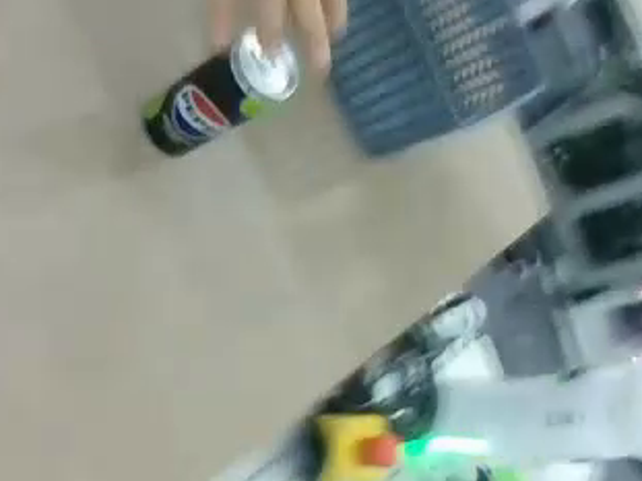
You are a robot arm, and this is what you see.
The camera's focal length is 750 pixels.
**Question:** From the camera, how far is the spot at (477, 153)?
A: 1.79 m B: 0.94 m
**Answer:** B

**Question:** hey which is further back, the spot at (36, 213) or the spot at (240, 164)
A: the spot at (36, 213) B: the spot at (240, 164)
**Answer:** B

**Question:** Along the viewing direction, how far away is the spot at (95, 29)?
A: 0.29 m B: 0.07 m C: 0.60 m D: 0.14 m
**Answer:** C

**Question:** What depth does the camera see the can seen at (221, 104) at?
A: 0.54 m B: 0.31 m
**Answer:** A

